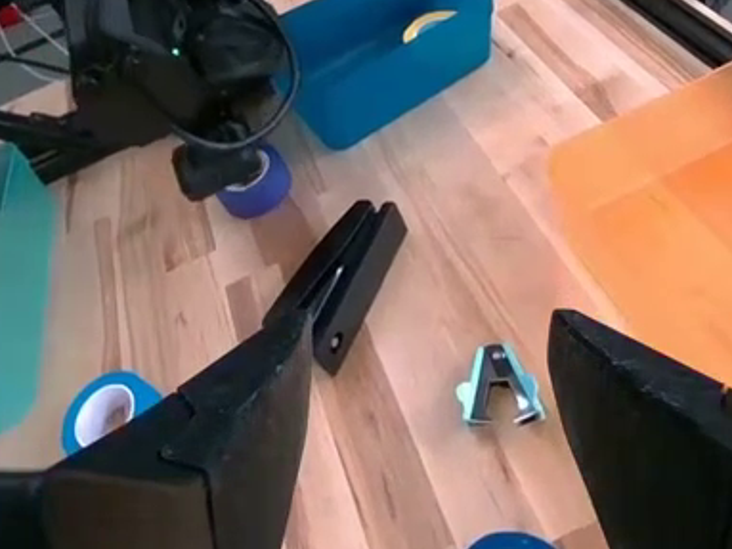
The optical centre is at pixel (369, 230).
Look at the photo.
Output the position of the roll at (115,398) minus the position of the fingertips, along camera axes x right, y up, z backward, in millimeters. (-185, -93, -297)
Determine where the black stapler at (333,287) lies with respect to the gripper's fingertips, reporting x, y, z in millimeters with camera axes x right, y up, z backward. (-41, -20, -301)
